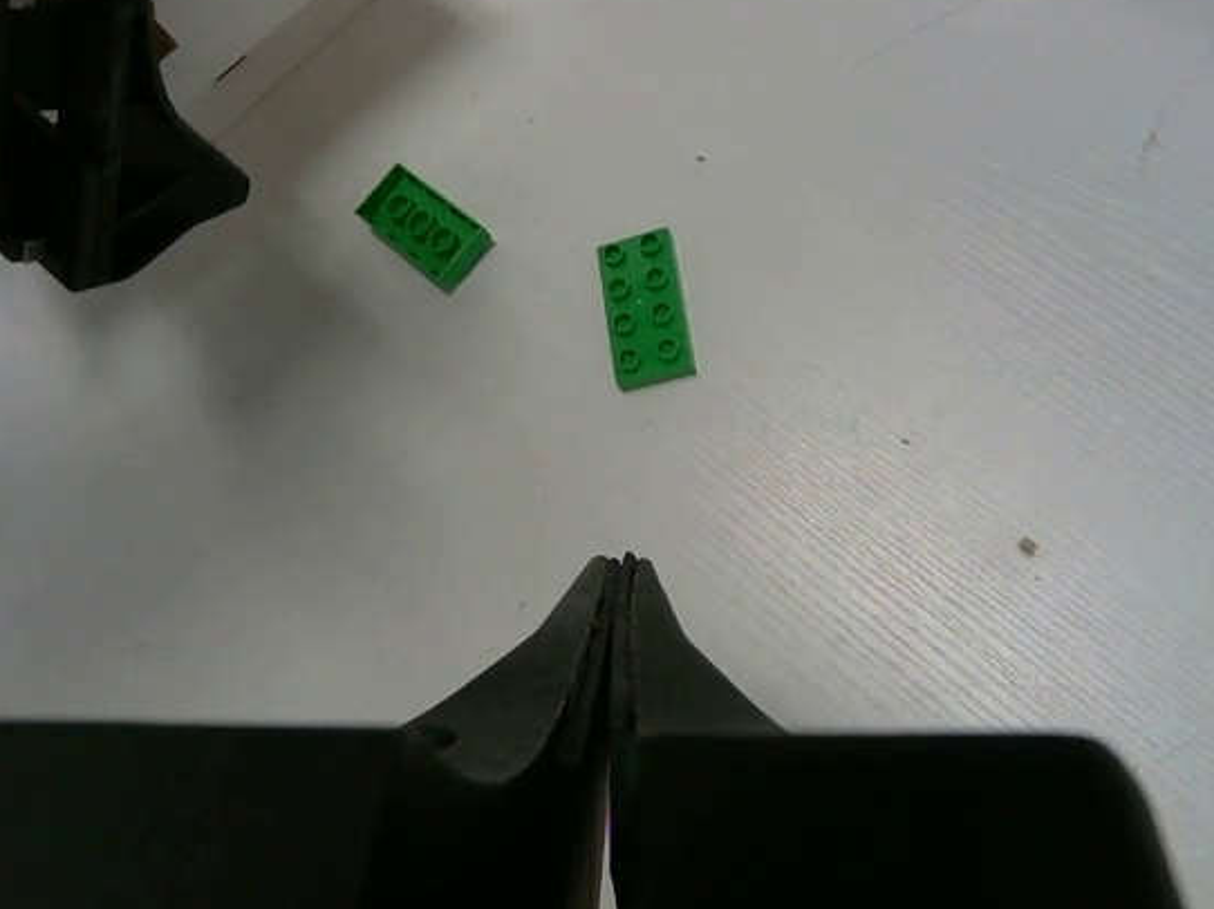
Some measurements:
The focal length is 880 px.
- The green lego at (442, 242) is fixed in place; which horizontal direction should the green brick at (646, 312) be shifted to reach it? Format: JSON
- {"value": "left"}
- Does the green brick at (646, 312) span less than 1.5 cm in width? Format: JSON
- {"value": false}
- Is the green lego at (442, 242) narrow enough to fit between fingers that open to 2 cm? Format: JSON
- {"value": false}
